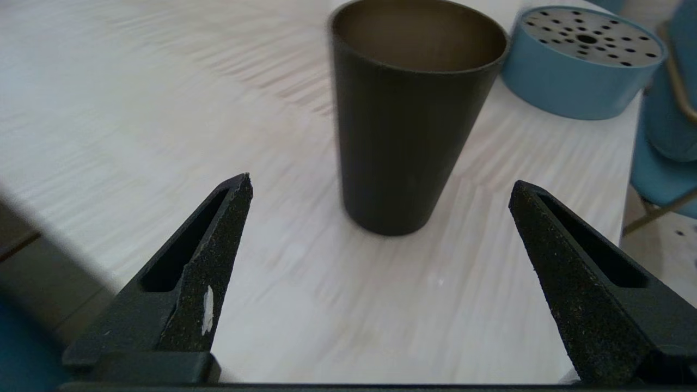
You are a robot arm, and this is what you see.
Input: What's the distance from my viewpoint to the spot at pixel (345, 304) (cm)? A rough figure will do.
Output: 22 cm
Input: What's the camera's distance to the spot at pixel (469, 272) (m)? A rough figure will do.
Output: 0.24 m
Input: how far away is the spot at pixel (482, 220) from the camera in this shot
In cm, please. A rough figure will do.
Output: 27 cm
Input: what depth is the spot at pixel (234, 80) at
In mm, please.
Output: 387 mm
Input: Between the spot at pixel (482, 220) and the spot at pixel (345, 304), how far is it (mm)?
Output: 124 mm
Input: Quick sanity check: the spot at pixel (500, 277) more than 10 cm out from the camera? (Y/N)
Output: Y
